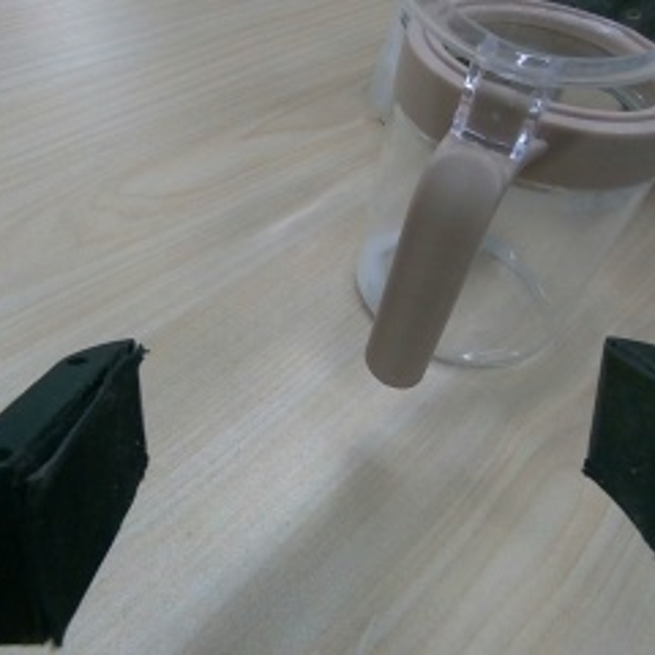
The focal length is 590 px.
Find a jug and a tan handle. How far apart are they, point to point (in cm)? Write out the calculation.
Jug: pixel (544, 99), depth ≈ 11.9 cm
Tan handle: pixel (468, 173), depth ≈ 12.4 cm
Gap in the image plane ≈ 2.0 cm
Depth gap = 12.4 - 11.9 = 0.5 cm
Distance = √(gap in the image plane² + depth gap²) = √(2.0² + 0.5²) = 2.1 cm
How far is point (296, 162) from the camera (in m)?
0.273
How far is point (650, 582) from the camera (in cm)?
16.1
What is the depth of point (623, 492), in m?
0.090
